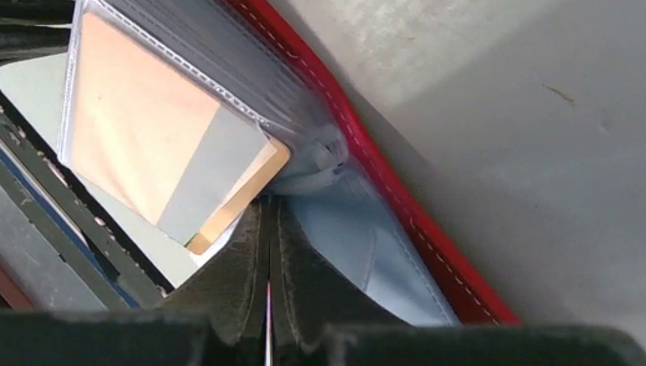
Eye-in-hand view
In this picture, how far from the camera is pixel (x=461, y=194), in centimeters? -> 11.6 cm
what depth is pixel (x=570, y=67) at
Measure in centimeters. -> 8.6 cm
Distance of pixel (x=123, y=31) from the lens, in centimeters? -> 11.1 cm
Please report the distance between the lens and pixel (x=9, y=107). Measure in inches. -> 10.5 in
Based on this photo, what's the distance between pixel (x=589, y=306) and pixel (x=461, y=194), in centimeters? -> 3.3 cm
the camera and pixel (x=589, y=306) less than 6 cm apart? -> No
